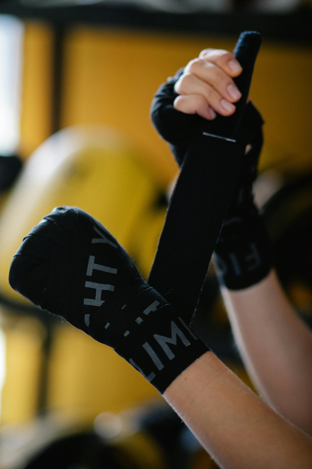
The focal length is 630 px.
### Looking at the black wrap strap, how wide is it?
About 0.047 m.

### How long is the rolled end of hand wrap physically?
About 0.097 m.

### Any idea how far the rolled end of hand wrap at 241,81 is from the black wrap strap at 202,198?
About 0.112 m.

